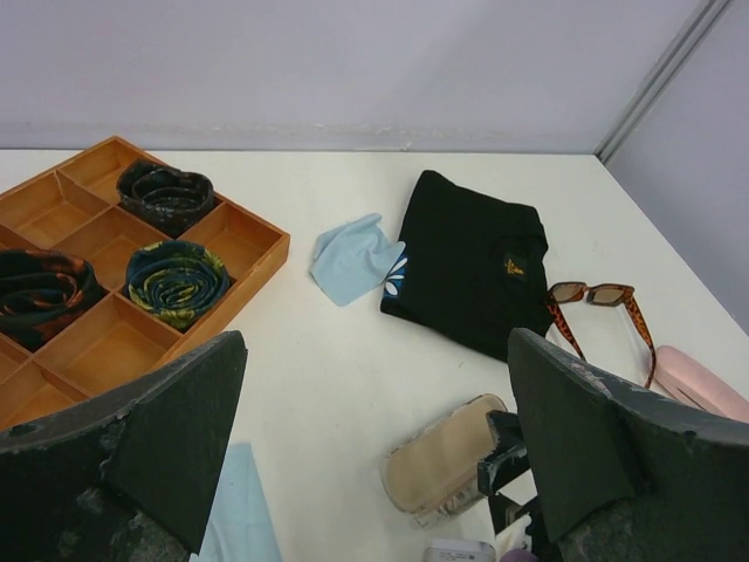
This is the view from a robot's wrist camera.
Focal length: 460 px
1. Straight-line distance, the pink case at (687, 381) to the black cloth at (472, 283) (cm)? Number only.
29.2
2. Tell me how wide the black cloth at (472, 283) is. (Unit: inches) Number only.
8.0
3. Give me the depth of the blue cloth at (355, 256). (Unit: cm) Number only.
59.0
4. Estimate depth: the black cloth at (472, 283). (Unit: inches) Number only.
23.3
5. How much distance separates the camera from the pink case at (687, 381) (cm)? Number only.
56.3
